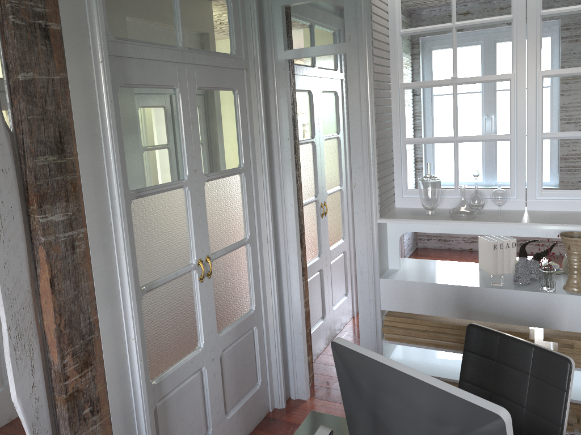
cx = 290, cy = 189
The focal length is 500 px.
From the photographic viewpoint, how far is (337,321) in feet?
13.6

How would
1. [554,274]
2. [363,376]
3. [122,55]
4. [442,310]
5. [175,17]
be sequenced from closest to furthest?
[363,376], [122,55], [175,17], [554,274], [442,310]

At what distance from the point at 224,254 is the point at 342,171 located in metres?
1.80

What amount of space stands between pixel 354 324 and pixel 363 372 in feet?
10.5

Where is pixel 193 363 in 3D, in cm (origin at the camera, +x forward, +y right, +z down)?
(243, -47, 85)

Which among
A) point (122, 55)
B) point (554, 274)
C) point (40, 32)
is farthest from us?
point (554, 274)

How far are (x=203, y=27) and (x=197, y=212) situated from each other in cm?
93

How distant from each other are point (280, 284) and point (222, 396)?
0.76 metres

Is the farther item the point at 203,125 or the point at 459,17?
the point at 459,17

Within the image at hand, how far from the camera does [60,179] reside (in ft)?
5.59

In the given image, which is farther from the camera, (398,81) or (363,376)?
(398,81)

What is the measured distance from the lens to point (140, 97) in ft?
6.98

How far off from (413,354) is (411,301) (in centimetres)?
48

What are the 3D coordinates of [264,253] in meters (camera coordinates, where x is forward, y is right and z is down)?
(3.01, -0.15, 0.38)

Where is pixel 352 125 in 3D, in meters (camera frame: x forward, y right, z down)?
(2.79, 0.34, -0.36)

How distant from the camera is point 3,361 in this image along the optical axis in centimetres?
316

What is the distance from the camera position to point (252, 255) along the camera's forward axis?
9.60 ft

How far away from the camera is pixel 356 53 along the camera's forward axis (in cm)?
272

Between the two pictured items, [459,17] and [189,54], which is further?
[459,17]

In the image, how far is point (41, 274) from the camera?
1.68 m

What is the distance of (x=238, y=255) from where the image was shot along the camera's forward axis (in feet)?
9.23

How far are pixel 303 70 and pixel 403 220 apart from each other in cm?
135

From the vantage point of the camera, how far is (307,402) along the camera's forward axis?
10.5 feet
